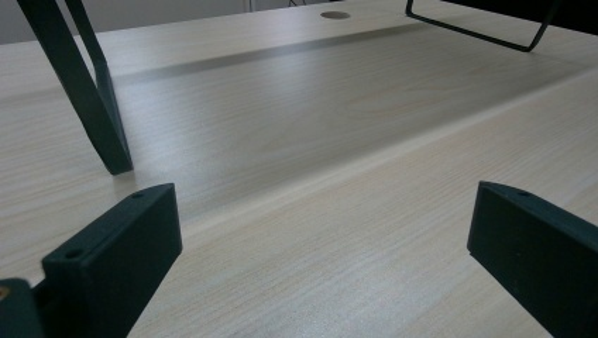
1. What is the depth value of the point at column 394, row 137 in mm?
283 millimeters
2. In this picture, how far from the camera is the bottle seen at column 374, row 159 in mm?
no bottle in this image
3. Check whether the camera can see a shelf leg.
yes
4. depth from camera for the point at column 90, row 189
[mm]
224 millimeters
